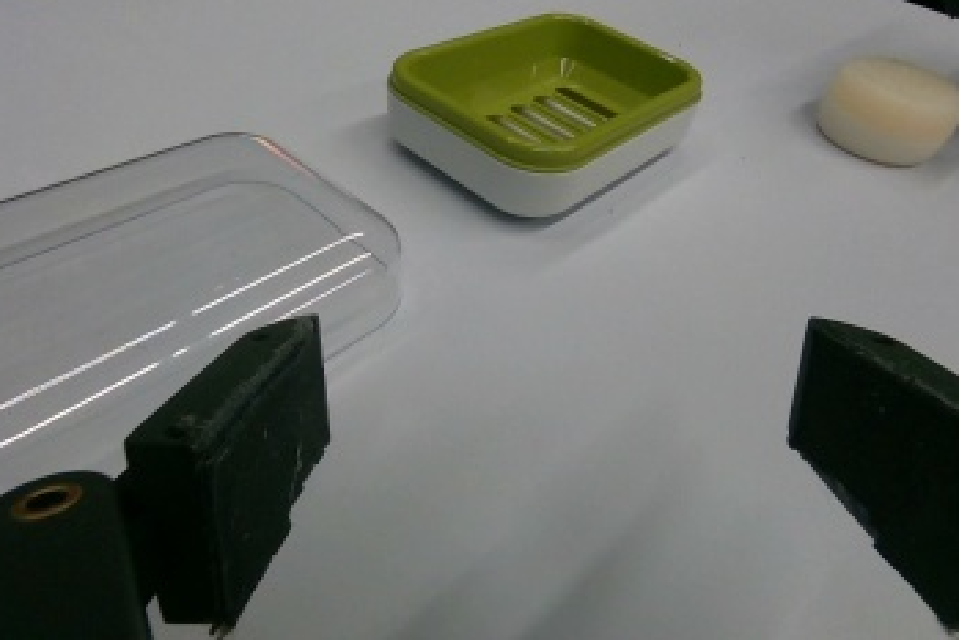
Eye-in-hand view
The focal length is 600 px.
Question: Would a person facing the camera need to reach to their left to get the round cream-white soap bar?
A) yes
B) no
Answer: A

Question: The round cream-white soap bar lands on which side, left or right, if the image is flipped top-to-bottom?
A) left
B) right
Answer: B

